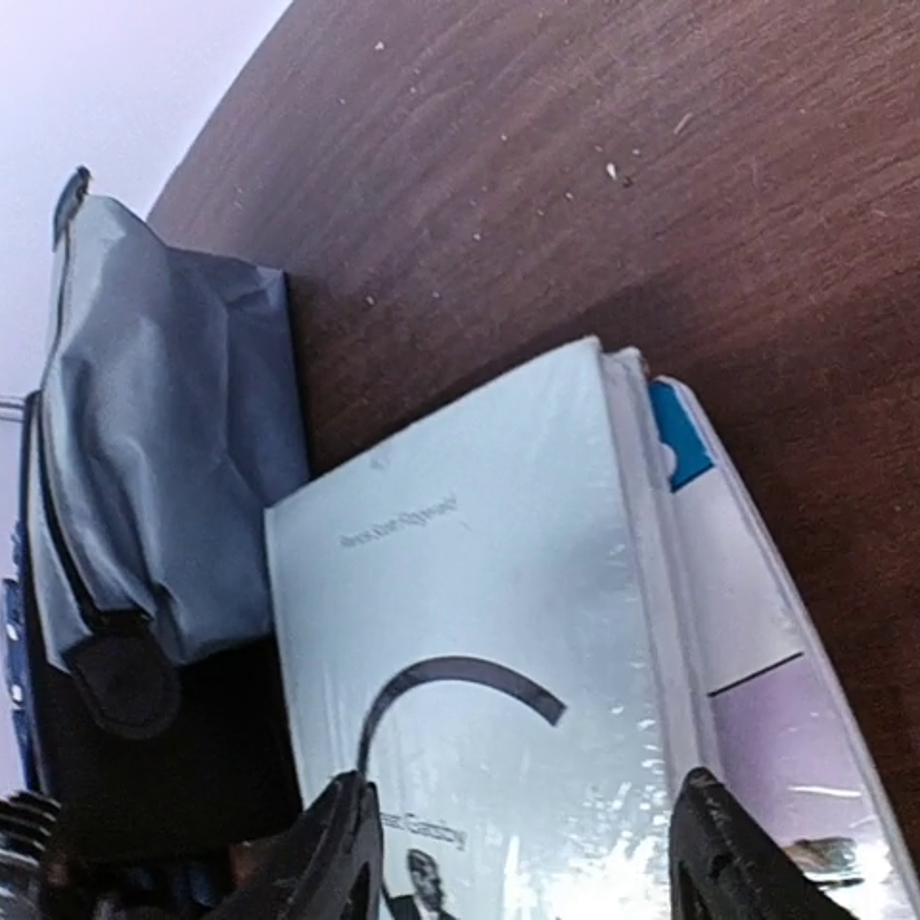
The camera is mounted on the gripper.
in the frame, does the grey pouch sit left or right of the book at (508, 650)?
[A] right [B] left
B
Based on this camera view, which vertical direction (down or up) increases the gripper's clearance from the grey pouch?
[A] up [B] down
B
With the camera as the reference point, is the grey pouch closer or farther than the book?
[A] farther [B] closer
A
